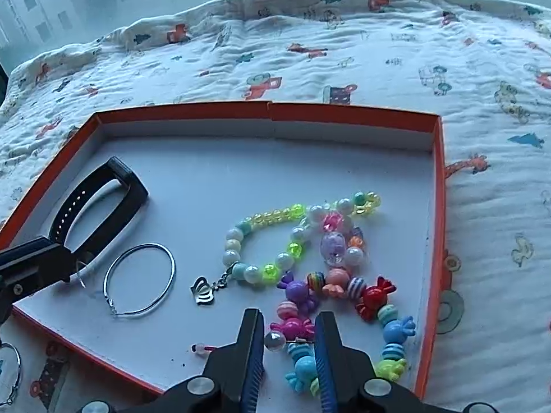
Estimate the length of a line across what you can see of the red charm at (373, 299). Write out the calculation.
Real size ≈ 2.1 cm
Endpoints: (361, 317), (387, 279)
Size in pixels = sqrt((387 - 361)^2 + (317 - 279)^2) = 46 px
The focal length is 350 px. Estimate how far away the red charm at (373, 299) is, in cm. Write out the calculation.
Distance = focal length * real size / size in pixels = 350 * 2.1 / 46 = 16.0 cm
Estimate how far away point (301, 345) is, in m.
0.144
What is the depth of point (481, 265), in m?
0.161
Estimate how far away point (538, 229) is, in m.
0.164
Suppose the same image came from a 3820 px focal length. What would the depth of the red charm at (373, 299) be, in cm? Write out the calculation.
Distance = focal length * real size / size in pixels = 3820 * 2.1 / 46 = 174.4 cm
